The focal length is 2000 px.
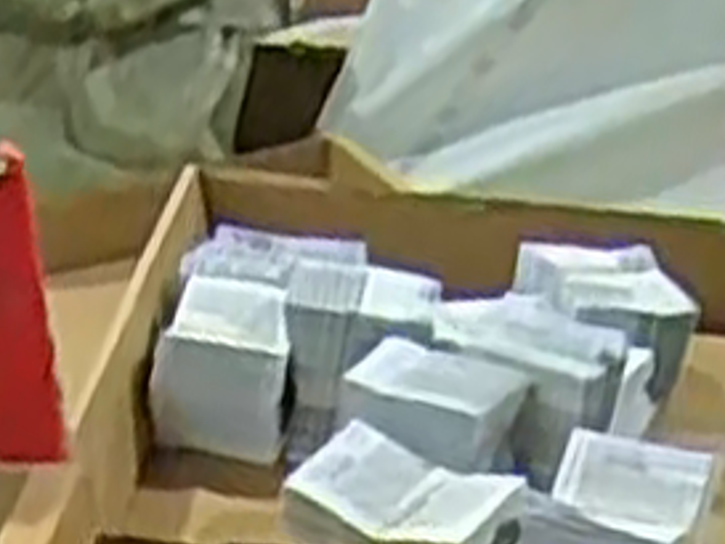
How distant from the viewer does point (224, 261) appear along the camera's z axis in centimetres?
91.6

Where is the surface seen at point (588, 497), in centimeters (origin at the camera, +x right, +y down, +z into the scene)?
(8.5, 8.5, 75.3)

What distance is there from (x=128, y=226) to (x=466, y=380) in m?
0.546

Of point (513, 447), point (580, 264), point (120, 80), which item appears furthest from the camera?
point (120, 80)

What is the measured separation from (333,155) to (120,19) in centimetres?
17.4

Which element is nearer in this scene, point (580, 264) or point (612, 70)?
point (580, 264)

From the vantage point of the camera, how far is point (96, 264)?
4.206 ft

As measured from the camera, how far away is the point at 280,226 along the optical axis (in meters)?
0.957

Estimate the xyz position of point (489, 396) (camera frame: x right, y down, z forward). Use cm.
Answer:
(4.8, 4.7, 75.5)

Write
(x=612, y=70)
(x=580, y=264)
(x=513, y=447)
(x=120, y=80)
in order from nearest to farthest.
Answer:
(x=513, y=447) < (x=580, y=264) < (x=120, y=80) < (x=612, y=70)

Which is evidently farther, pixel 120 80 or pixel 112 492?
pixel 120 80

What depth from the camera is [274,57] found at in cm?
168.9

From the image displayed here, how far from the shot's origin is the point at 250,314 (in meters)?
0.859

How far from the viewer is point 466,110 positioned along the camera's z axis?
1588 mm

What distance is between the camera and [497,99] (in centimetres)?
157.7

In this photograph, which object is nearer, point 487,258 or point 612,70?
point 487,258

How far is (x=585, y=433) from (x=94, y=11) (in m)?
0.681

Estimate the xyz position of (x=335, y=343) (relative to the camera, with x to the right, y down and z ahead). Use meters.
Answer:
(-0.011, 0.029, 0.822)

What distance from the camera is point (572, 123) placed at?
4.640 ft

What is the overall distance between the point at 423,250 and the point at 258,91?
0.769m

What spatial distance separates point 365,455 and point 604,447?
9.2 cm

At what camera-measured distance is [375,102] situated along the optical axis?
1635mm

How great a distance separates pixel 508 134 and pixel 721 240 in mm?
410
